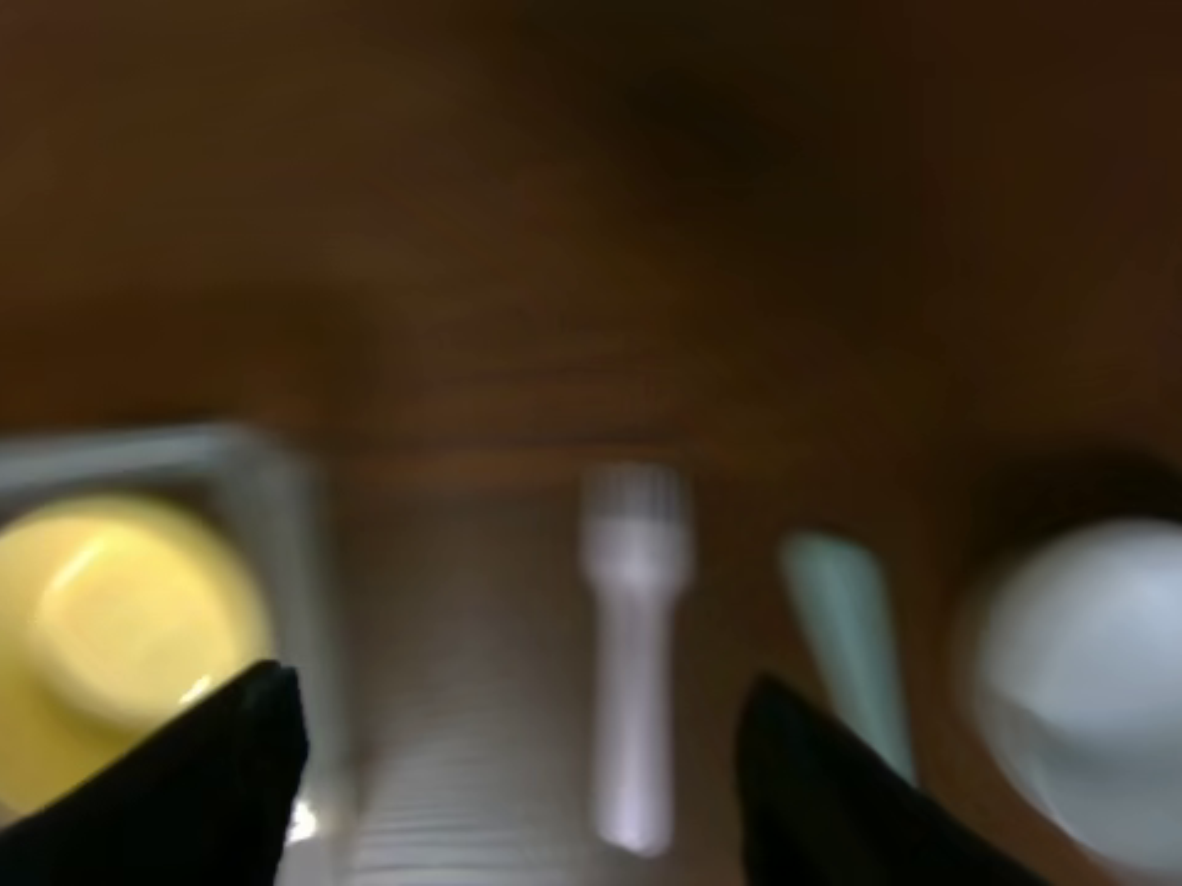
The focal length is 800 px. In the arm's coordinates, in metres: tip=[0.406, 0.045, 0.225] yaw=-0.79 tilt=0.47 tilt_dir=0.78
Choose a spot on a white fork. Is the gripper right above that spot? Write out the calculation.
White fork: at (634, 495)
Going straight down, the gripper lands at: (511, 547)
Gap right in the picture ≈ 0.051 m
Gap up in the picture ≈ 0.021 m
Picture right, in the arm's axes = (cos(yaw), sin(yaw)) = (cos(-0.79), sin(-0.79)) = (0.704, -0.710)
Picture up, in the arm's axes = (-sin(yaw), cos(yaw)) = (0.710, 0.704)
Move = gap right · picture right + gap up · picture up = 0.051 · (0.704, -0.710) + 0.021 · (0.710, 0.704) = (0.051, -0.021) m
New position = tip + move = (0.406, 0.045) + (0.051, -0.021) = (0.457, 0.024) m
Length of the move = √(0.051² + (-0.021)²) = 0.055 m
Lined up (within 0.02 m)? 0.055 ≥ 0.02, so no
